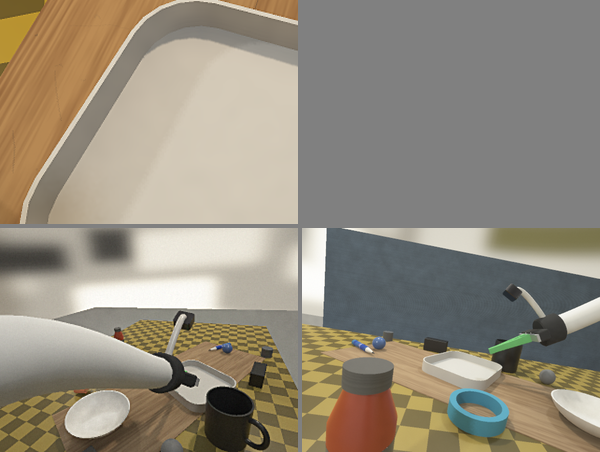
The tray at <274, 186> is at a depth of 21.3 centimetres.
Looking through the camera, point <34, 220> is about 21.8 centimetres away.
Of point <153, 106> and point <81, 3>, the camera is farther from point <81, 3>.
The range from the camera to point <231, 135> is 23.2 centimetres.
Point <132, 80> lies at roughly 26.5 centimetres from the camera.
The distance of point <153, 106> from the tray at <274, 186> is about 8.3 centimetres.
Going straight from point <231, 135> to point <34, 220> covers 11.1 centimetres.
